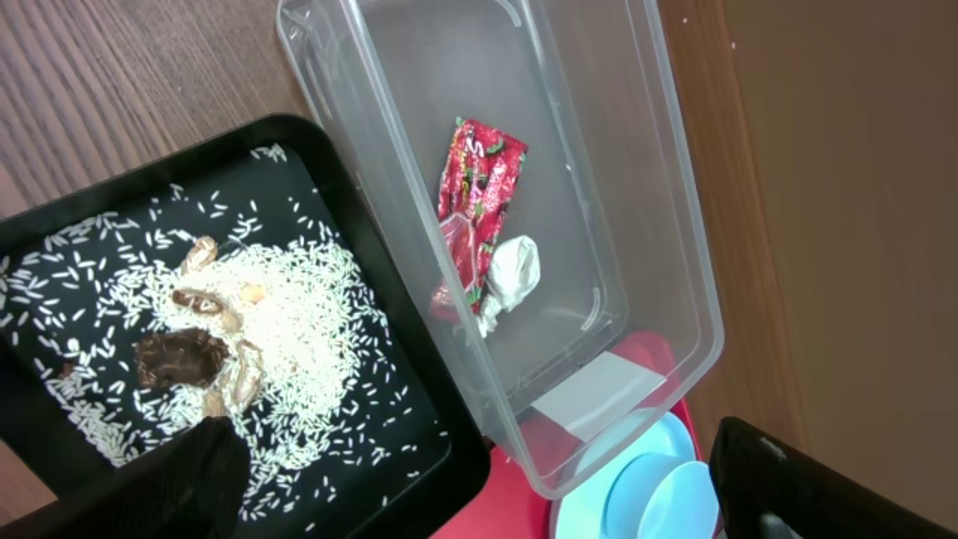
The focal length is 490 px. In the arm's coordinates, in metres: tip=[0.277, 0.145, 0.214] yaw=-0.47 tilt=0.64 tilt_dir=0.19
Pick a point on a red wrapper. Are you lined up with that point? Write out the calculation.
Red wrapper: at (487, 151)
Going straight down, the gripper lands at: (286, 297)
Offset right in the image ≈ 0.129 m
Offset up in the image ≈ 0.095 m
Image right, in the arm's axes = (cos(yaw), sin(yaw)) = (cos(-0.47), sin(-0.47)) = (0.892, -0.453)
Image up, in the arm's axes = (-sin(yaw), cos(yaw)) = (0.453, 0.892)
Move = offset right * image right + offset up * image up = 0.129 * (0.892, -0.453) + 0.095 * (0.453, 0.892) = (0.158, 0.026) m
Target = tip + move = (0.277, 0.145) + (0.158, 0.026) = (0.435, 0.171) m
Length of the move = sqrt(0.158^2 + 0.026^2) = 0.160 m
Lined up (within 0.02 m)? 0.160 >= 0.02, so no
